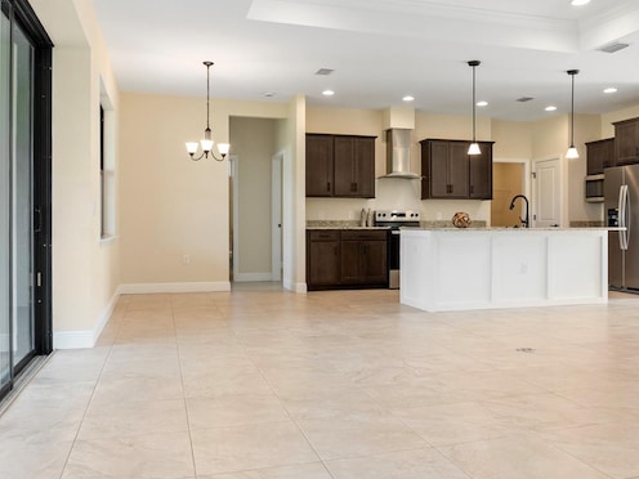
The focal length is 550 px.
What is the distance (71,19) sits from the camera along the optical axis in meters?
3.74

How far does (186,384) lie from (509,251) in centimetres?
436

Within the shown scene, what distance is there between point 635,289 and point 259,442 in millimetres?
7103

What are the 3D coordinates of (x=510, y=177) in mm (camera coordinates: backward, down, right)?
(-12626, -1441, 4405)

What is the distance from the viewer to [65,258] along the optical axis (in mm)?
4292

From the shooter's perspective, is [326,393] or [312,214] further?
[312,214]

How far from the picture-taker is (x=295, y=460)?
2.27m

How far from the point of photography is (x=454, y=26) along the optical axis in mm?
5419

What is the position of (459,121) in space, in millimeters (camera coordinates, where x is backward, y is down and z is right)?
(-9218, -1986, 2354)

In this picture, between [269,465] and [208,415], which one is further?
[208,415]

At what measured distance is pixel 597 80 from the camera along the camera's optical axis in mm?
6936

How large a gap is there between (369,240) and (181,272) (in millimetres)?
2791

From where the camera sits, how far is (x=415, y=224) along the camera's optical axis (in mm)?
8849

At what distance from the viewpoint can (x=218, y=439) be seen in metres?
2.48

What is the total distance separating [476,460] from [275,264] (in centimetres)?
742

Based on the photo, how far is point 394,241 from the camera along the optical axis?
8.38 m

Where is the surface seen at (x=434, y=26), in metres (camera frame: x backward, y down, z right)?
(-5.37, -2.10, 1.13)

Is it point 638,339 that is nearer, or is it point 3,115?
point 3,115

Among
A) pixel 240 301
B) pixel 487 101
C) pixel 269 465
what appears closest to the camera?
pixel 269 465

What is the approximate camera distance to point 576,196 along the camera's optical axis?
9.15 meters

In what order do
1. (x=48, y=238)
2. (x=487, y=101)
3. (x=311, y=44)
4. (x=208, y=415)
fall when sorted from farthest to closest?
(x=487, y=101), (x=311, y=44), (x=48, y=238), (x=208, y=415)

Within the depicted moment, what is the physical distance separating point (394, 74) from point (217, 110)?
2.68m

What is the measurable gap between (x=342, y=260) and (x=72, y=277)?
175 inches
